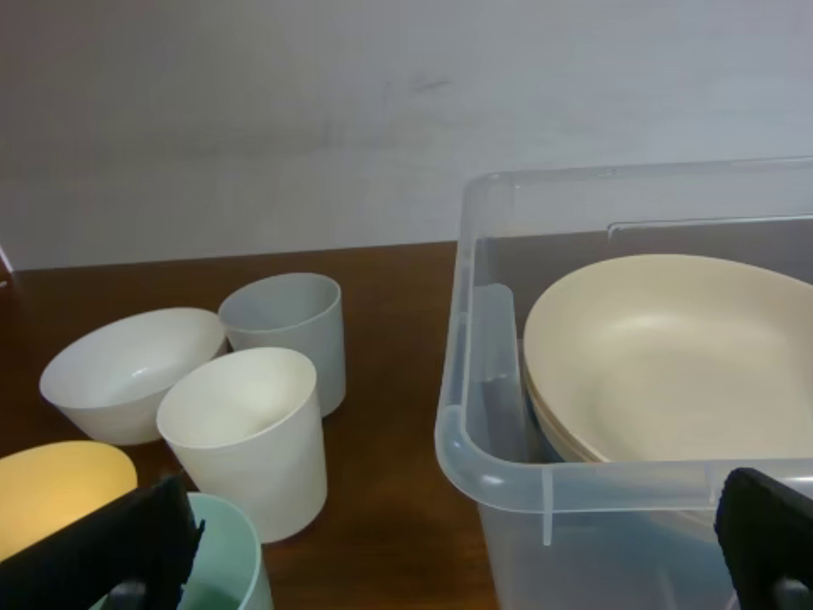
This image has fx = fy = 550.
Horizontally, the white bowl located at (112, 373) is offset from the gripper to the left.
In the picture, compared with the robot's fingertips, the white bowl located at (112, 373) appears higher.
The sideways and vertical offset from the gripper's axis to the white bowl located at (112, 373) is 10.3 in to the left and 6.0 in down.
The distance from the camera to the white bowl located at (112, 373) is 16.1 in.
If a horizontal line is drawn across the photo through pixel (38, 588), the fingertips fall above it.
